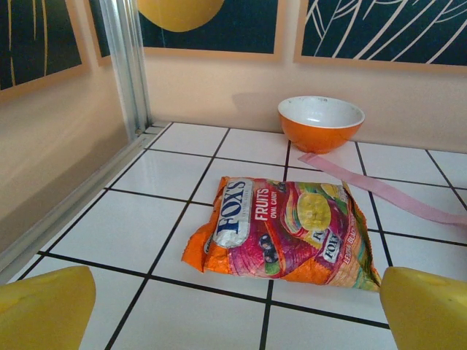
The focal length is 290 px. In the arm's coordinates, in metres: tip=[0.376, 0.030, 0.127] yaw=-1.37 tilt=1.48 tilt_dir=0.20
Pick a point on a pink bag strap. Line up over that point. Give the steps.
Pink bag strap: pixel (387, 191)
Spot straight below the gripper: below the picture
Offset right in the picture ≈ 0.182 m
Offset up in the picture ≈ 0.218 m
Picture right, in the arm's axes = (cos(yaw), sin(yaw)) = (cos(-1.37), sin(-1.37)) = (0.199, -0.980)
Picture up, in the arm's axes = (-sin(yaw), cos(yaw)) = (0.980, 0.199)
Move = offset right × picture right + offset up × picture up = 0.182 × (0.199, -0.980) + 0.218 × (0.980, 0.199) = (0.250, -0.135) m
Target = tip + move = (0.376, 0.030) + (0.250, -0.135) = (0.626, -0.105) m
Distance to move = √(0.250² + (-0.135)²) = 0.284 m
Lined up to begin with (within 0.02 m)? 0.284 ≥ 0.02, so no
